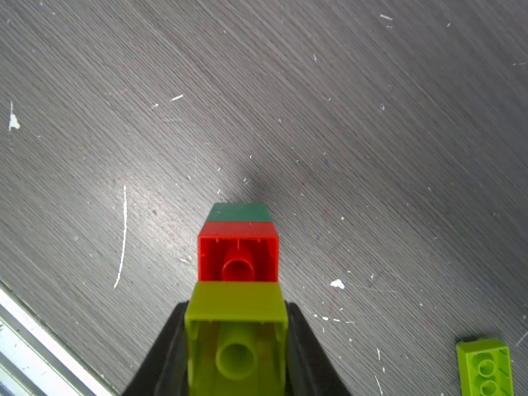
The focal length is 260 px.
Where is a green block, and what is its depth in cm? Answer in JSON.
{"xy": [236, 318], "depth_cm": 7.7}
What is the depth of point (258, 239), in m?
0.10
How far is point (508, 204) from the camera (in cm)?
19.4
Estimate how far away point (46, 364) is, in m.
0.21
